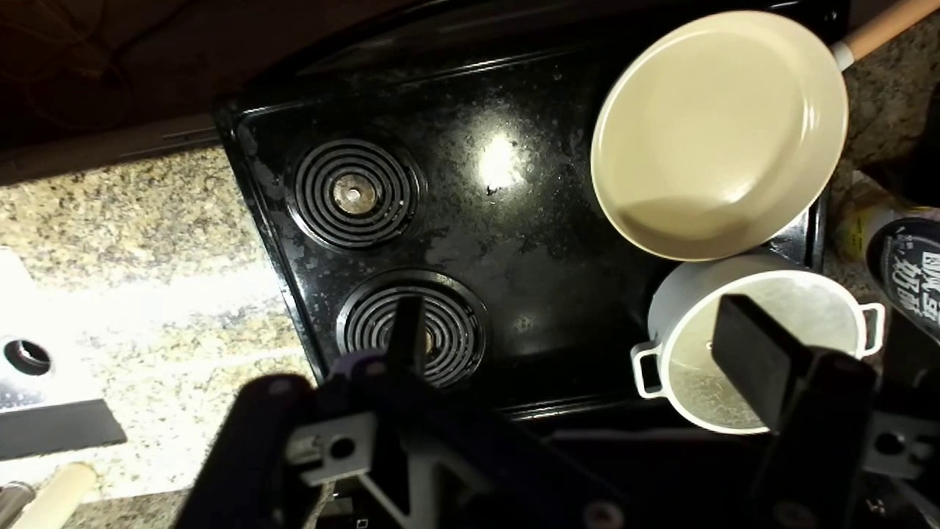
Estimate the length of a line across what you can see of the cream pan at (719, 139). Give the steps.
True size ≈ 25.1 cm
Edges: (657, 41), (840, 156)
Size in the image = √((840 - 657)² + (156 - 41)²) = 216 px
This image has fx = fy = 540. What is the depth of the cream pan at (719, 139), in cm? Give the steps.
Distance = focal length × true size / size in the image = 540 × 25.1 / 216 = 62.8 cm
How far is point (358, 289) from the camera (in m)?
0.76
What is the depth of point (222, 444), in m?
0.09
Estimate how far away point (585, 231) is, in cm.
72.5
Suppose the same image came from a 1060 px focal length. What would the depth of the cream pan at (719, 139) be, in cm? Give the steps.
Distance = focal length × true size / size in the image = 1060 × 25.1 / 216 = 123.2 cm
